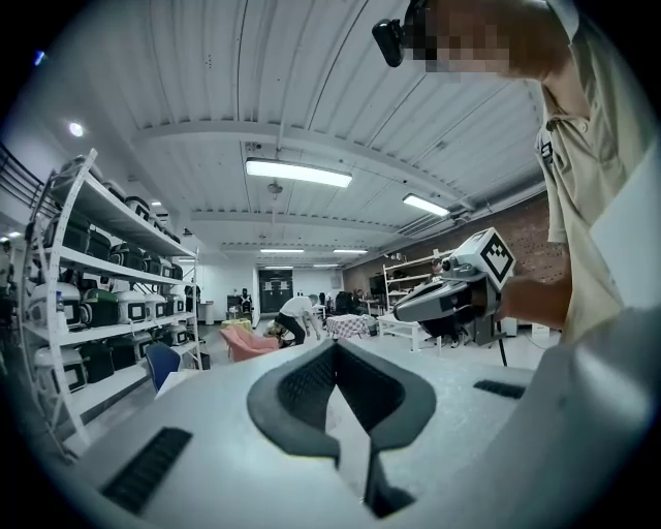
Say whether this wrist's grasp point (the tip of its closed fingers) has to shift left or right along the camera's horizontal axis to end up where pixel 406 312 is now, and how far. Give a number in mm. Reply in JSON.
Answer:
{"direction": "right", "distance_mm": 88}

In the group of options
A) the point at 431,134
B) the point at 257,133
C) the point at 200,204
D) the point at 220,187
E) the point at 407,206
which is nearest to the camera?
the point at 257,133

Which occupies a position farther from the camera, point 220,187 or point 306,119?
point 220,187

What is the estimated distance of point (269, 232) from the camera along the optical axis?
403.7 centimetres

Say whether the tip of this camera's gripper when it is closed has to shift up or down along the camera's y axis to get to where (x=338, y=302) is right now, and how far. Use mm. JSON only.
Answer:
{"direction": "down", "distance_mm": 1410}

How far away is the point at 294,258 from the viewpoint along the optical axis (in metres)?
5.315

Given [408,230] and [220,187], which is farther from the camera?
[408,230]

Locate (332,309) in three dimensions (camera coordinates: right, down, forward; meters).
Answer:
(-0.006, 1.735, 5.653)

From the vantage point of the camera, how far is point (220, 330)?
1577 millimetres

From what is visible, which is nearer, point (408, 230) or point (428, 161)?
point (428, 161)

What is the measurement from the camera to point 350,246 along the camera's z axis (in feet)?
17.882

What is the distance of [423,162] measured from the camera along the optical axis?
1.873 m

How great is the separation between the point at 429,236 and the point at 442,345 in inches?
122.76

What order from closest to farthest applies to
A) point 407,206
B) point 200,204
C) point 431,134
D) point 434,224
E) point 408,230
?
point 431,134 < point 200,204 < point 407,206 < point 434,224 < point 408,230

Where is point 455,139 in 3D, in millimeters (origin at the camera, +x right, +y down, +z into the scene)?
(1588, -1578, 1375)

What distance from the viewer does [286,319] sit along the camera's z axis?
2.760m

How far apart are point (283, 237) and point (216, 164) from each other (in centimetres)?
291.7

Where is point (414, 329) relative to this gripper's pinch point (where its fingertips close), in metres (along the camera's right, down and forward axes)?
(1.020, 0.777, 1.627)

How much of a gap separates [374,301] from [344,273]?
157.8 cm

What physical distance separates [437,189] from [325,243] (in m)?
3.745

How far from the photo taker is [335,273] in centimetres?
605.3

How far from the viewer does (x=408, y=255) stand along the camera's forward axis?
4957mm

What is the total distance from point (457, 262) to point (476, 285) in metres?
0.052

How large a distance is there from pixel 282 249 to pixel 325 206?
1981mm

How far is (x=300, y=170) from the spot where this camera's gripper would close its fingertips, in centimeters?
181.3

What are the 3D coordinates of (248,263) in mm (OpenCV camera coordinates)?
(-2931, 44, 5092)

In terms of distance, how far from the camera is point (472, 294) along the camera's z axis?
0.166 metres
